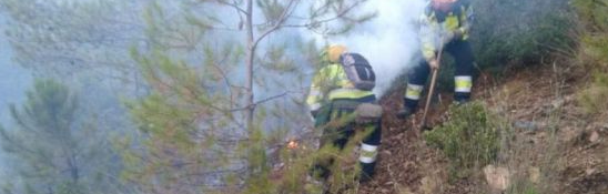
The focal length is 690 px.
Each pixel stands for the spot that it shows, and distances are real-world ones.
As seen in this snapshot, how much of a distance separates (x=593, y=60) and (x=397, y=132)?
82.5 inches

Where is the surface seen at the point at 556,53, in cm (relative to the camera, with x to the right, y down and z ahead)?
(278, -48, 761)

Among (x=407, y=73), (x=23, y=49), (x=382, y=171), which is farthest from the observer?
(x=23, y=49)

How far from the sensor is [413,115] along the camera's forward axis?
24.6 ft

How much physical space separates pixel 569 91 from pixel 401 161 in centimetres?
195

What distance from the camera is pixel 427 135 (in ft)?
19.1

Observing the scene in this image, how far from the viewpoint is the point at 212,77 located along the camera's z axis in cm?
589

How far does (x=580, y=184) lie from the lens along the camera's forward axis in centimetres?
506

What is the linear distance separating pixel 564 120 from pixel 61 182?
966cm

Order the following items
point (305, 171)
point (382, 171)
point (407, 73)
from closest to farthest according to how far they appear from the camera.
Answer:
point (305, 171) < point (382, 171) < point (407, 73)

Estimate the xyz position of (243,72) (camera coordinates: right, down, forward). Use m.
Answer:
(-0.61, -0.25, 7.07)

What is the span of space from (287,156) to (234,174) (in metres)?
0.48

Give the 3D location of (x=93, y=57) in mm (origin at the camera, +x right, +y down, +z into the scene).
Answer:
(-4292, -816, 14271)

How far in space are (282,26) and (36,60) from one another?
8.76m

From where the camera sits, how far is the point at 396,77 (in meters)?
8.51

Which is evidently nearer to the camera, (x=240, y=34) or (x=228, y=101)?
(x=228, y=101)

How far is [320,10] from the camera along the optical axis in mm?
6473

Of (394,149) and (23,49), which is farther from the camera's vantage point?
(23,49)

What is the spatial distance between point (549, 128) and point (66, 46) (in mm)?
10765

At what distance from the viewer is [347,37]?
24.0 ft

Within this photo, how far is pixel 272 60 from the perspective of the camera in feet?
20.7

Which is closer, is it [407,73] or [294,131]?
[294,131]

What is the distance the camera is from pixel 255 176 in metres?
5.75
